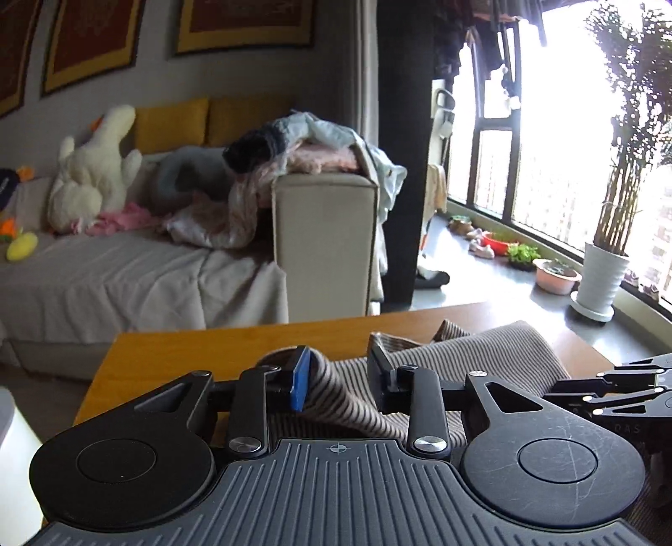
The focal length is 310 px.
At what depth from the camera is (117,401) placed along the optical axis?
0.22 meters

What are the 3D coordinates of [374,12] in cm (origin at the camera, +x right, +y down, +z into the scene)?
(14.4, -99.7, 86.3)

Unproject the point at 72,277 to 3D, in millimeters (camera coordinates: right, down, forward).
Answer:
(-747, 2, 652)

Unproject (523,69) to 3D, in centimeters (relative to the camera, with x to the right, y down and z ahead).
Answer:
(169.6, -188.2, 200.8)

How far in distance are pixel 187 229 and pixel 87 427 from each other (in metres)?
0.85

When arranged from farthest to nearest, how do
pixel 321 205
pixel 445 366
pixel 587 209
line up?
1. pixel 587 209
2. pixel 321 205
3. pixel 445 366

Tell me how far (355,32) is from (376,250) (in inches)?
31.88

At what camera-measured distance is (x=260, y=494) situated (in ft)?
0.15

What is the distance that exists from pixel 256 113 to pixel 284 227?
0.87 meters

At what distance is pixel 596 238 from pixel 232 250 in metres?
1.83

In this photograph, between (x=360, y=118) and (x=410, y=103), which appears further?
(x=410, y=103)

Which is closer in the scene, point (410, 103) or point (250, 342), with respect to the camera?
point (250, 342)

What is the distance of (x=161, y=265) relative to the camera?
71.9 centimetres

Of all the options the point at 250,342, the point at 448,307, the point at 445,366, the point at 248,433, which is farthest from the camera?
the point at 448,307

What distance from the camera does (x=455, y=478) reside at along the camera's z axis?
0.157 feet

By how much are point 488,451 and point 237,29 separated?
1696 millimetres

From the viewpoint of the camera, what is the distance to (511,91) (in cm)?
214.8

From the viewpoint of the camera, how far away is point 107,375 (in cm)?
24.8

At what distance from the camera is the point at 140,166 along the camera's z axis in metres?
1.02

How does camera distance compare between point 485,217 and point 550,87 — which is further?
point 485,217

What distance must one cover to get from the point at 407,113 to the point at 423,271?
89.5 cm

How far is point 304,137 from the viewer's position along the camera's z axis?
694 mm

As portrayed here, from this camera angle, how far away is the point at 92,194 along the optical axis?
0.96 m
